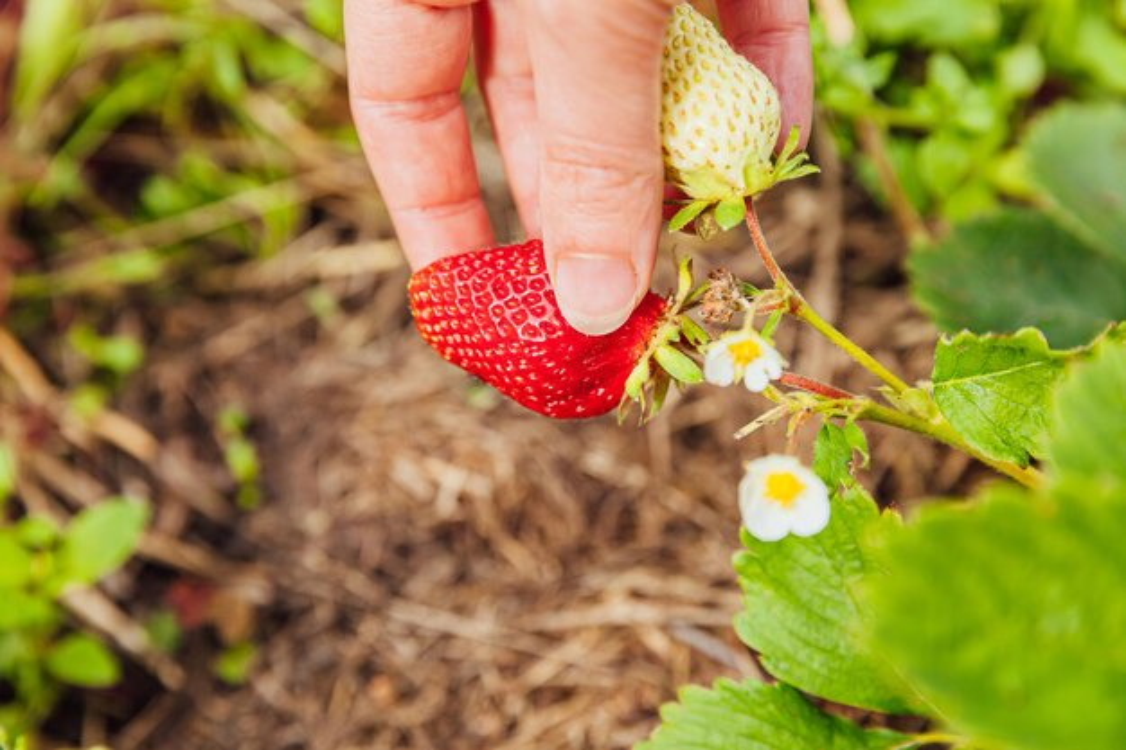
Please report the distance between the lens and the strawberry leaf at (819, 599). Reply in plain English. The strawberry leaf at (819, 599) sits about 30.6 cm away.
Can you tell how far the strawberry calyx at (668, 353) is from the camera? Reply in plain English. Maybe 29.3 cm.
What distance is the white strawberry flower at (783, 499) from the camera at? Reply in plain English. The white strawberry flower at (783, 499) sits about 27.4 cm away.
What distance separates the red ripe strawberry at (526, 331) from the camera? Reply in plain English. The depth is 30.5 cm.
